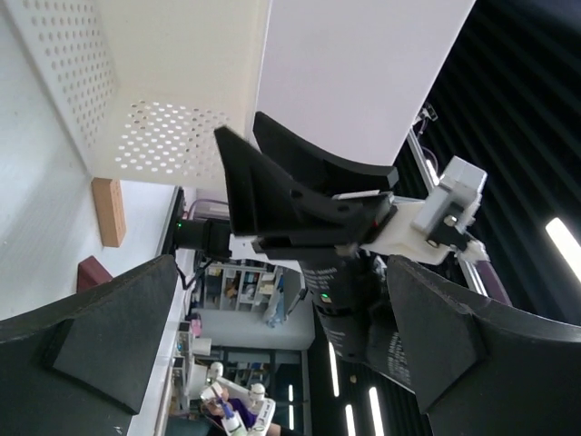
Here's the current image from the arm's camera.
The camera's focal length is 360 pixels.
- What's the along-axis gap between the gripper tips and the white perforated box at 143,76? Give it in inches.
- Still 8.3in.
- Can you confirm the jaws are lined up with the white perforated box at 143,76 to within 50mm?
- No
